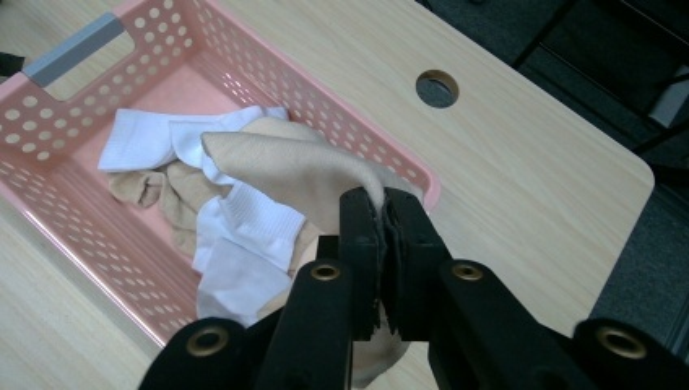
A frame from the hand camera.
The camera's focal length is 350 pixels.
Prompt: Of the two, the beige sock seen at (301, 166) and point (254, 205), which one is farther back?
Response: Probably point (254, 205).

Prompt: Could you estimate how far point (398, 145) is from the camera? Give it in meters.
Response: Its depth is about 0.271 m.

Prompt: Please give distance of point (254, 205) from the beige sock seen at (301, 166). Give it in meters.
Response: Straight line: 0.176 m.

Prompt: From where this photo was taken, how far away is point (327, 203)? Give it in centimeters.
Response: I'd say 15.8 cm.

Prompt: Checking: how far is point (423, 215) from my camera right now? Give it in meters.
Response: 0.092 m.

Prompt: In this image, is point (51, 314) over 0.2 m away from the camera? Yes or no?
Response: Yes.

